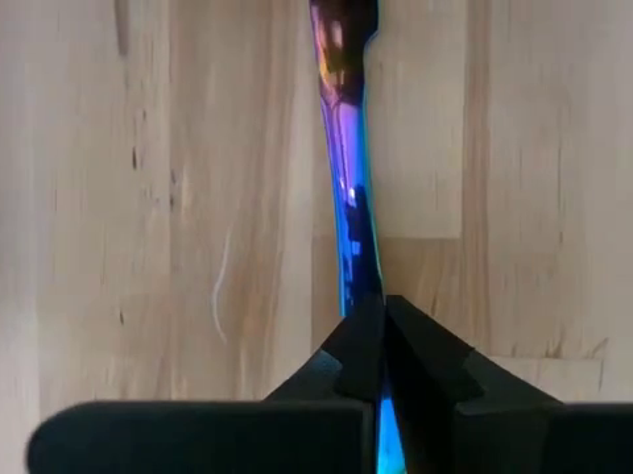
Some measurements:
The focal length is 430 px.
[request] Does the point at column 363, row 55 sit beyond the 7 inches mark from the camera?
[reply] no
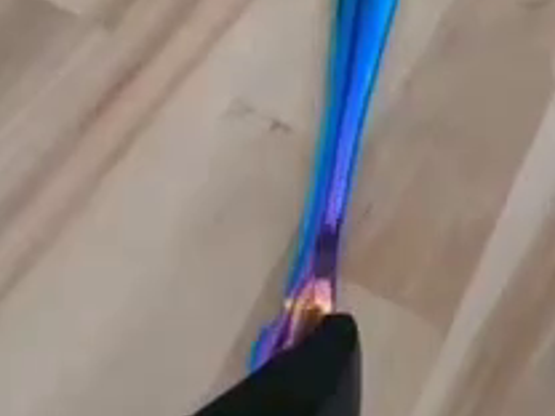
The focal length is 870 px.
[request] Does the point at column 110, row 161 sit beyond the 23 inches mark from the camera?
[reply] no
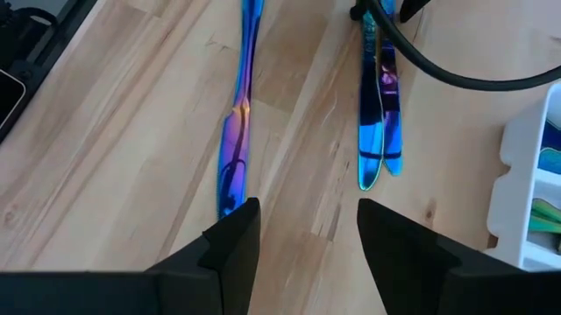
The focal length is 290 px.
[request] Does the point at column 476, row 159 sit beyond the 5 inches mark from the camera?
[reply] yes
